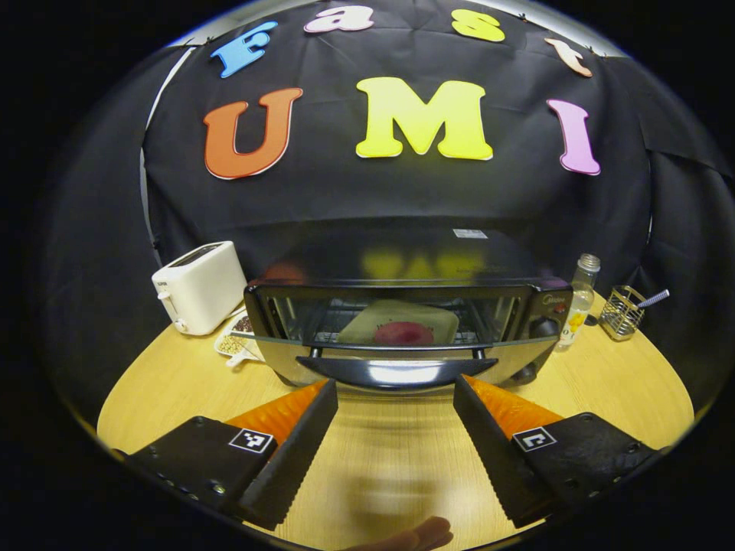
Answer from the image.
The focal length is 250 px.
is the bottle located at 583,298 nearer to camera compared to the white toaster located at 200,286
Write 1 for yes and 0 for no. 1
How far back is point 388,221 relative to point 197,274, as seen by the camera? Point 388,221 sits 165 mm further back.
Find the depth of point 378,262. Point 378,262 sits about 250 mm away.
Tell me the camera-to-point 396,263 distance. 244 mm, roughly.
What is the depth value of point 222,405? Roughly 265 mm from the viewpoint.
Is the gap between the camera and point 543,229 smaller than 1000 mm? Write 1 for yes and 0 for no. 1
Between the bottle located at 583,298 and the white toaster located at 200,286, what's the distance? roughly 644 mm
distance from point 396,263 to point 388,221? Around 325 mm, point to point.
